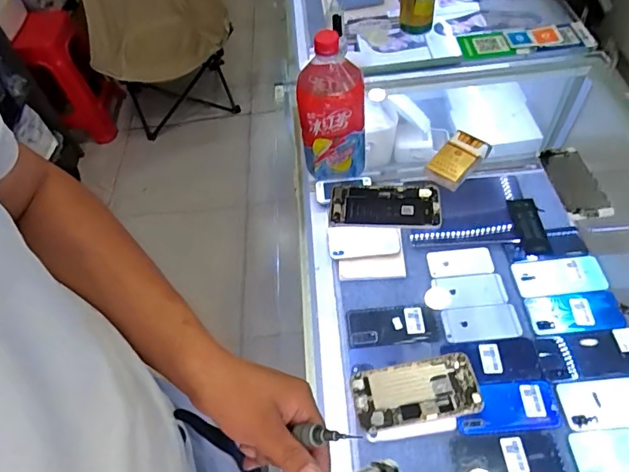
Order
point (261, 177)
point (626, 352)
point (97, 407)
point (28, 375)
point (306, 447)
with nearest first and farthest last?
point (28, 375)
point (97, 407)
point (306, 447)
point (626, 352)
point (261, 177)

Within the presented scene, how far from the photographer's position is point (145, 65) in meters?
1.97

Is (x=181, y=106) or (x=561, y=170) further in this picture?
(x=181, y=106)

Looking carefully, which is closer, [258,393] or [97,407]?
[97,407]

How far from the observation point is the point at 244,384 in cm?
39.2

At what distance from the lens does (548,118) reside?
1.03 m

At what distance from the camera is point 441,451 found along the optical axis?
2.357 feet

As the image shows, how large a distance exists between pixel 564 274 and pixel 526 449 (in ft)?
1.09

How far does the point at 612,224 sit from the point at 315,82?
92.1 cm

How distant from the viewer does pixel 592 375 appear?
76.6 centimetres

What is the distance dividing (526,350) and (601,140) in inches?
20.06

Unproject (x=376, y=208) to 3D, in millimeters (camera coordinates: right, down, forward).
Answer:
(90, -40, 681)

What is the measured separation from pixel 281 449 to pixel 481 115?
38.62 inches

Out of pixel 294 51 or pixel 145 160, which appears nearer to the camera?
pixel 294 51

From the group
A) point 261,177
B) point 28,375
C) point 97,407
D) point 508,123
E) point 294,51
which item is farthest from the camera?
point 261,177

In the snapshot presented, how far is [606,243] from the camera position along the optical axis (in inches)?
46.02

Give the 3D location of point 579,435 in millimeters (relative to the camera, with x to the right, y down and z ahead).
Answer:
(406, 305, 714)

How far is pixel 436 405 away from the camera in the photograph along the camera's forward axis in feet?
1.66

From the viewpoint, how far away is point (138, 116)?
216.3 cm

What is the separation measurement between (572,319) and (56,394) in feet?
2.70

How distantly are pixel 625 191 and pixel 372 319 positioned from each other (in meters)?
0.72

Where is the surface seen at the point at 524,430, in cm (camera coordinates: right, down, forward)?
(32.8, 30.3, 73.1)

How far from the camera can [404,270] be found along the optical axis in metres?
0.91
